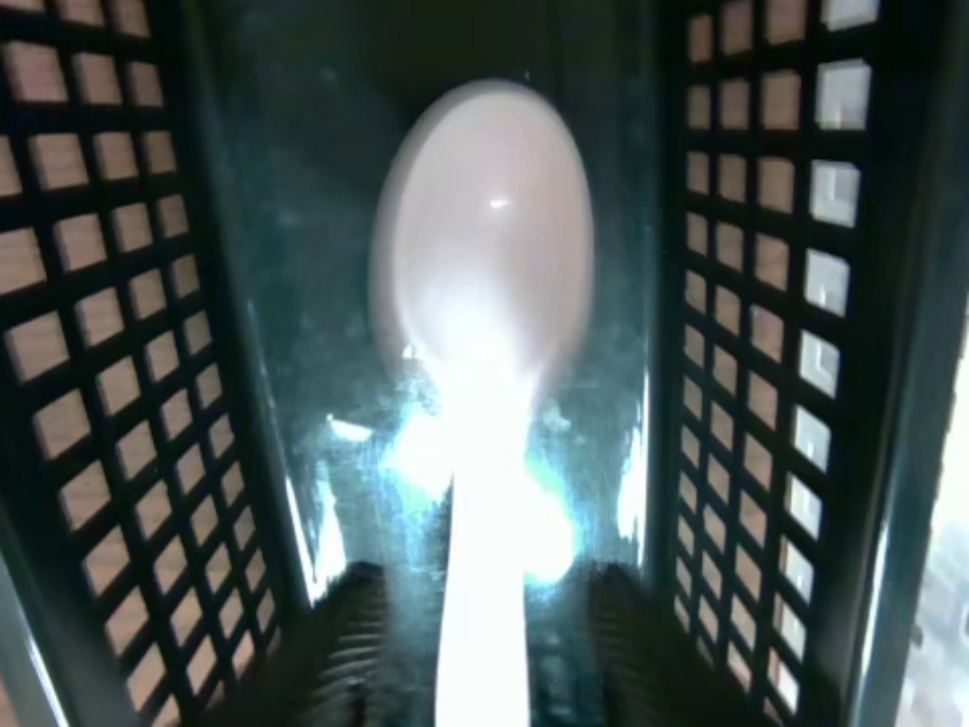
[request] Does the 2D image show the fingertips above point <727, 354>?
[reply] no
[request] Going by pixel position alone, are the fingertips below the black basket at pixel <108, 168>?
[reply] yes
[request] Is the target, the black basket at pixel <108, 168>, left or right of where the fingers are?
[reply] left
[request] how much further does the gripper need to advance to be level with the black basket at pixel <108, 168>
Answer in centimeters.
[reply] 4.2
